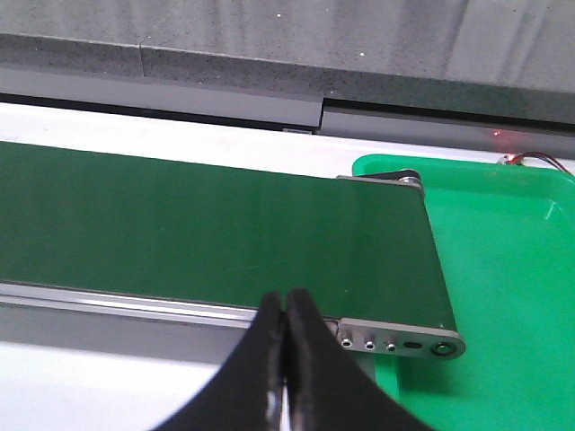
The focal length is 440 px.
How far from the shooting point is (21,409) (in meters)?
0.289

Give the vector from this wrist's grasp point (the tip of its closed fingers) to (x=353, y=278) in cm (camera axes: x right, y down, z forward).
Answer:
(4.5, 2.0, 19.3)

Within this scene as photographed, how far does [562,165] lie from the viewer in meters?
0.566

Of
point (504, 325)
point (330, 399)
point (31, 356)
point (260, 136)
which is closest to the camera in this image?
point (330, 399)

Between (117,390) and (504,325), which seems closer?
(117,390)

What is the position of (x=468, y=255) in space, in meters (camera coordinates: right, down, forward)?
(0.178, 0.049, 0.431)

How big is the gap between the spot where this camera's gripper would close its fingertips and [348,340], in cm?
18.0

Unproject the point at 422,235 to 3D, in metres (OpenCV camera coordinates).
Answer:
(0.108, 0.024, 0.348)

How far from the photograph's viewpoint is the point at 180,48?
515 mm

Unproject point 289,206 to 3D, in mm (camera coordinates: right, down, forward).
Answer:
(4, 1, 364)

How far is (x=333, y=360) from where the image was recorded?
0.080m

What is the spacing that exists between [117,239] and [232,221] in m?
0.084

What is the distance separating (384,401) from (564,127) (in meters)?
0.611

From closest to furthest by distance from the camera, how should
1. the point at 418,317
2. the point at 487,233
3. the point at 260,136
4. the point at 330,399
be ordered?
the point at 330,399, the point at 418,317, the point at 487,233, the point at 260,136

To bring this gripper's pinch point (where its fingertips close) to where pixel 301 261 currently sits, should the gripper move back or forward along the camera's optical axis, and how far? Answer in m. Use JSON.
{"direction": "forward", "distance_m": 0.201}

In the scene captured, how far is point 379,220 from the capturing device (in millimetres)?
358

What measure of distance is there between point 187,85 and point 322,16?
0.237m

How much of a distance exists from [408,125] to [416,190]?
209 millimetres

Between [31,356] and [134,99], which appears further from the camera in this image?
[134,99]

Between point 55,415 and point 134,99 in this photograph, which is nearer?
point 55,415

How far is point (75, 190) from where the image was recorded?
355 mm

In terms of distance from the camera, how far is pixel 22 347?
0.322 meters

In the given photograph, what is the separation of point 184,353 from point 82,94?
397 mm

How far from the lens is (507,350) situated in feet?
1.155

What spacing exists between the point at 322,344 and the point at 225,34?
541 mm

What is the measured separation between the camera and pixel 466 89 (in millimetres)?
519

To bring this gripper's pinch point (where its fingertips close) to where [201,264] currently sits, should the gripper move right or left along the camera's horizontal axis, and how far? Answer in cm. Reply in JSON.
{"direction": "left", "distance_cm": 6.1}
